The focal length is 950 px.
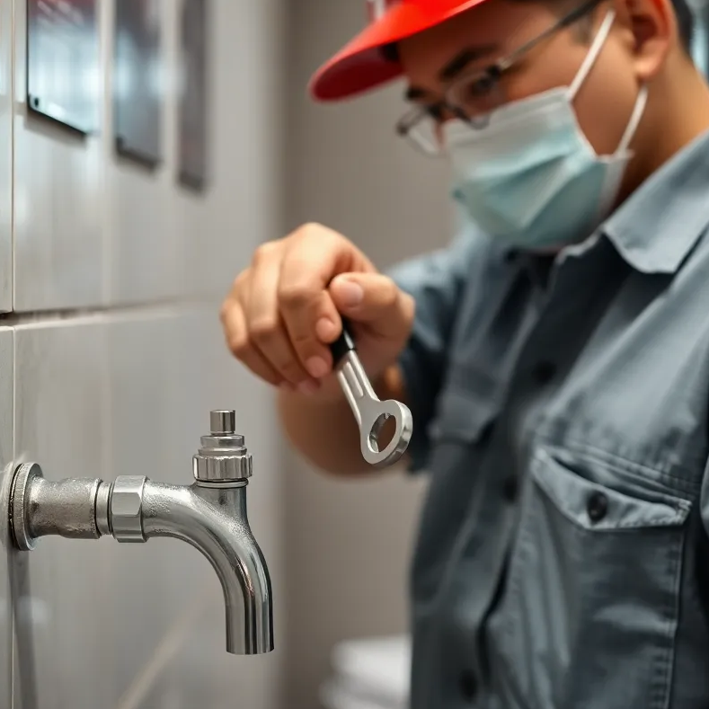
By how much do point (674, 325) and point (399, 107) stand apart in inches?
55.6

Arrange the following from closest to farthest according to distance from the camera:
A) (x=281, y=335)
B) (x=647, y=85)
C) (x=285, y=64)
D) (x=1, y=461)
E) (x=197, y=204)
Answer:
(x=1, y=461) → (x=281, y=335) → (x=647, y=85) → (x=197, y=204) → (x=285, y=64)

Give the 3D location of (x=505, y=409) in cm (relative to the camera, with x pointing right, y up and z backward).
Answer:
(13, -5, -84)

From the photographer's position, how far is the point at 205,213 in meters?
1.16

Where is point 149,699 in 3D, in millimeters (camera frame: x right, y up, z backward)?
(-183, -307, -858)

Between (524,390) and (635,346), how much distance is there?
14 cm

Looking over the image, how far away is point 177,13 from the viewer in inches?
37.9

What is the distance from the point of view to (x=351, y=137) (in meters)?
2.02

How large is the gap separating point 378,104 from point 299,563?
100 cm

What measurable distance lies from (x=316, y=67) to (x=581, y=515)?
1512mm

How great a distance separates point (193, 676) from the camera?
3.50ft

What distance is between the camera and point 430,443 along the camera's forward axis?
3.49 ft

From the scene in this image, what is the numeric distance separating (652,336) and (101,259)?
42 cm

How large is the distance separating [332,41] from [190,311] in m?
1.13

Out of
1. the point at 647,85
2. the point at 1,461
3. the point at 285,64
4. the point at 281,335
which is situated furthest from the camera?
the point at 285,64

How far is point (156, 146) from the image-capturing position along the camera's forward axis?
87 centimetres

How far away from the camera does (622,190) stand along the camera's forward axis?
84 centimetres

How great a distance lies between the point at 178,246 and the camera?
1.01 meters

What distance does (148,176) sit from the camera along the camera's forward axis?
86 centimetres

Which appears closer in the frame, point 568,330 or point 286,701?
point 568,330

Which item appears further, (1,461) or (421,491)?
(421,491)

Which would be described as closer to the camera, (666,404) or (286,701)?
(666,404)

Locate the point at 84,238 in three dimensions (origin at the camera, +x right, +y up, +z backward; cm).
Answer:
(-19, 8, -67)
